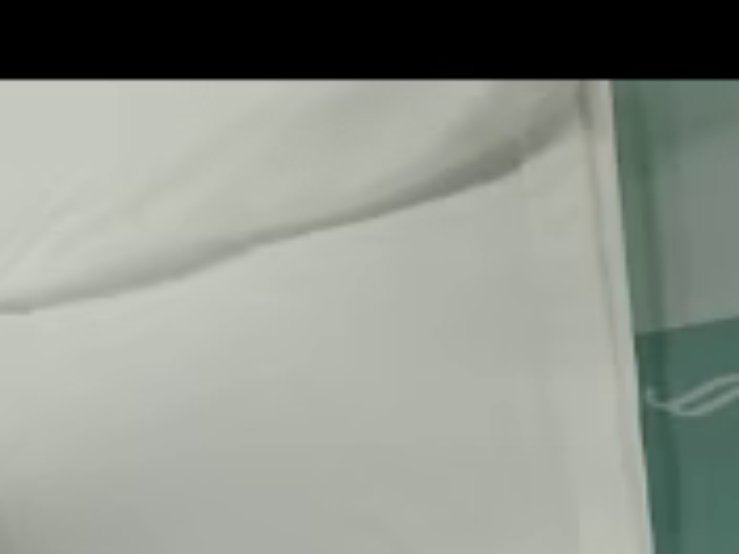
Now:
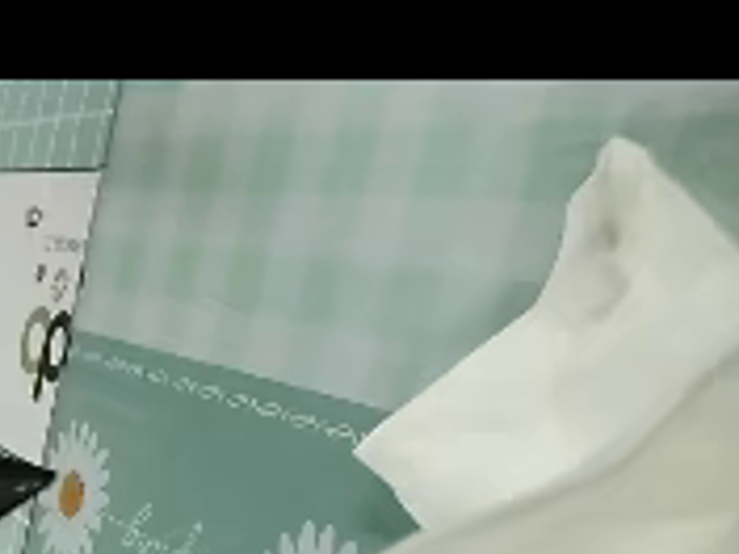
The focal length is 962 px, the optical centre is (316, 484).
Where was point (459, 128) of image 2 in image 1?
out of view
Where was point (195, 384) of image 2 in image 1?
out of view
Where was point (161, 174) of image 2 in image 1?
out of view
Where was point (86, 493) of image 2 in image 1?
out of view
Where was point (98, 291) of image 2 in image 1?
out of view
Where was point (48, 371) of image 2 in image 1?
out of view
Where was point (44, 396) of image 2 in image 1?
out of view
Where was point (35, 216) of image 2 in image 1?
out of view
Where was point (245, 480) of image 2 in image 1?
out of view
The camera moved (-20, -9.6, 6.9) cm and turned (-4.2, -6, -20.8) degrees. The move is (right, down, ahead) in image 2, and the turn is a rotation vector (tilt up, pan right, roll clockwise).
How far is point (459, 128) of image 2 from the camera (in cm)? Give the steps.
Match in image 1: out of view, so can't triangulate
Estimated depth ≈ 51.4 cm
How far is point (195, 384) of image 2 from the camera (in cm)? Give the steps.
Match in image 1: out of view, so can't triangulate
Estimated depth ≈ 68.3 cm
